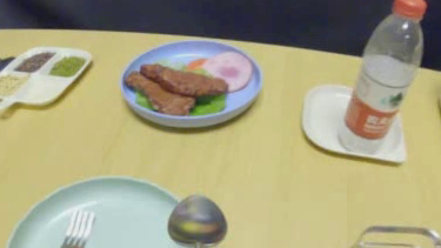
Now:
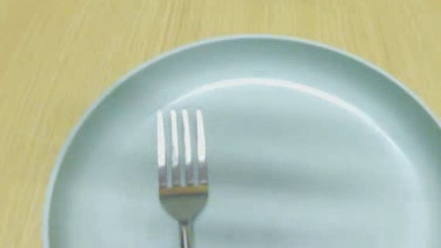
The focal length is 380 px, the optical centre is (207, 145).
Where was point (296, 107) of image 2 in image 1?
[134, 219]
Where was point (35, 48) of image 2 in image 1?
[24, 169]
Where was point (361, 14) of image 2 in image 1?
[212, 161]
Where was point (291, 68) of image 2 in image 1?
[137, 198]
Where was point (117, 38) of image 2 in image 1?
[65, 170]
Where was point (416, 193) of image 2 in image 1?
out of view
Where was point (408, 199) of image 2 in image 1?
out of view
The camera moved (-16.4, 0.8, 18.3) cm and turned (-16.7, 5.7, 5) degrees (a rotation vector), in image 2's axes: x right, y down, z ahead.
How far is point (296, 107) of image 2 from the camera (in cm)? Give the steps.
Match in image 1: (134, 219)
Lens distortion: too large to triangulate
Depth by eye: about 20.9 cm
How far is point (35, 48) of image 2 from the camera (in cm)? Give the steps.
Match in image 1: (24, 169)
Lens distortion: too large to triangulate
Depth by eye: about 24.2 cm
